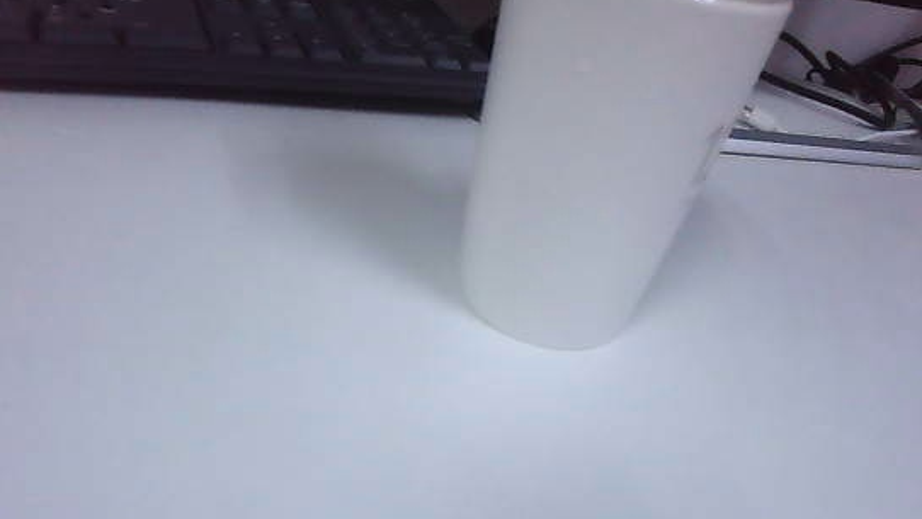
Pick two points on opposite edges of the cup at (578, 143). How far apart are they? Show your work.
Actual span: about 7.2 cm
Endpoints: (480, 127), (708, 166)
Span in the image = sqrt((708 - 480)^2 + (166 - 127)^2) = 231 px
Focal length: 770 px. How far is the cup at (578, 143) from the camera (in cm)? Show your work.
Distance = focal length * actual span / span in the image = 770 * 7.2 / 231 = 24.0 cm
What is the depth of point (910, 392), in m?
0.302
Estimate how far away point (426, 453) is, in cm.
22.1
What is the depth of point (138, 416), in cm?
20.9
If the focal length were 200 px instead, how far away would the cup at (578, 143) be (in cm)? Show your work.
Distance = focal length * actual span / span in the image = 200 * 7.2 / 231 = 6.2 cm
